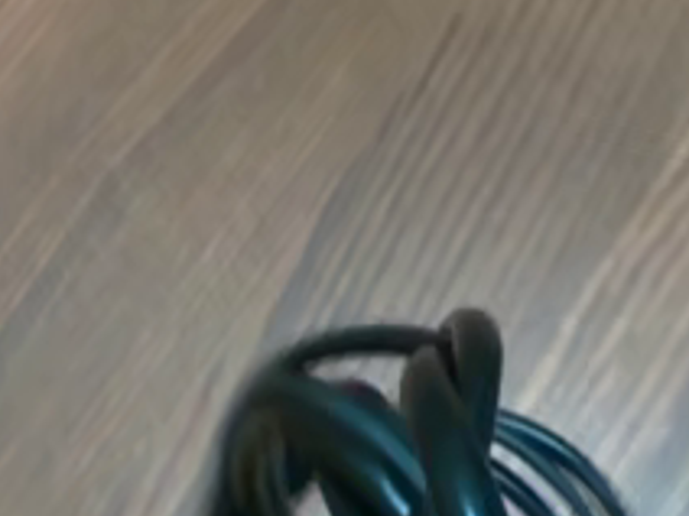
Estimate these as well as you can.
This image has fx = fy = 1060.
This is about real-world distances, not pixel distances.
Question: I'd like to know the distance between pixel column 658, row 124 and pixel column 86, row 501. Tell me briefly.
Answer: ~11.0 inches

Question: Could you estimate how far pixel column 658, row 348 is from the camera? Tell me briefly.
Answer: Around 15.5 inches.

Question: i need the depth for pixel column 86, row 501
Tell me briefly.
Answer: Around 16.8 inches.

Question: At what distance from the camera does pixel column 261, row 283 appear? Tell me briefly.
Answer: 17.8 inches from the camera.

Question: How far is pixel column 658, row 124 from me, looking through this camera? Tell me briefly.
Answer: 17.2 inches.

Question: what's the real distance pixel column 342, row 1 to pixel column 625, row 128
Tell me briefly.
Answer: 6.1 inches or so.

